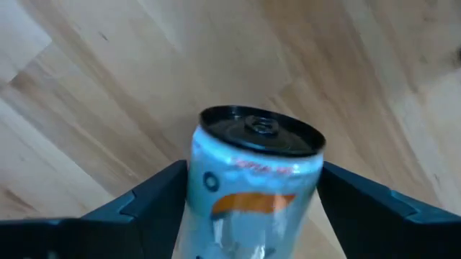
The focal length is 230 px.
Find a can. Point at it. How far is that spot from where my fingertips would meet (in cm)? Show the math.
Where the fingertips would meet: pixel (257, 170), depth ≈ 10.9 cm
Can: pixel (256, 159), depth ≈ 7.4 cm
Ahead = object depth - fingertip depth = 7.4 - 10.9 = -3.5 cm
Right of the fingertips ≈ -0.4 cm
Down from the fingertips ≈ -0.9 cm
Distance = √(ahead² + right² + down²) = √((-3.5)² + (-0.4)² + (-0.9)²) = 3.6 cm
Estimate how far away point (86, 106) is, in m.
0.12
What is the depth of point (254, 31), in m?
0.11
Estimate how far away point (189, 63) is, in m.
0.12
